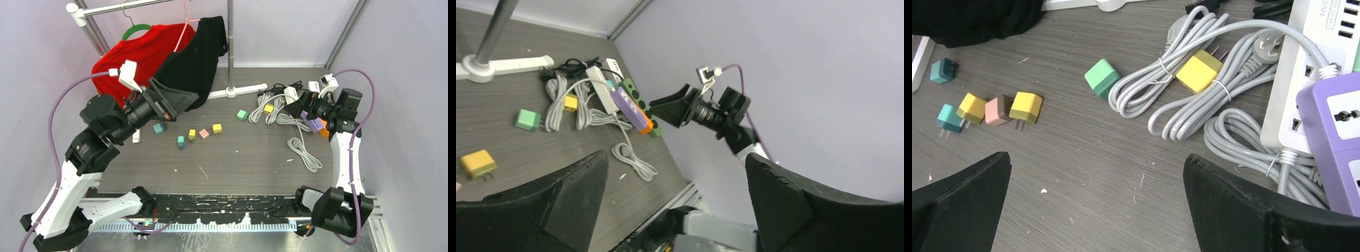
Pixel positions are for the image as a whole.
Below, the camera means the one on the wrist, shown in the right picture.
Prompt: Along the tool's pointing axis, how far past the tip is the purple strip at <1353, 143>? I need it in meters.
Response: 0.046 m.

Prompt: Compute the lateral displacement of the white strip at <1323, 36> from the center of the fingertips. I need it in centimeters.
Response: Right by 20.1 cm.

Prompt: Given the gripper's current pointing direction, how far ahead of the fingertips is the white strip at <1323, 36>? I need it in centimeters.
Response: 14.4 cm.

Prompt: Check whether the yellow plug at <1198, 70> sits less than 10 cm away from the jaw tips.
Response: No.

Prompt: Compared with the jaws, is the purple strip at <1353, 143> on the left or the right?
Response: Right.

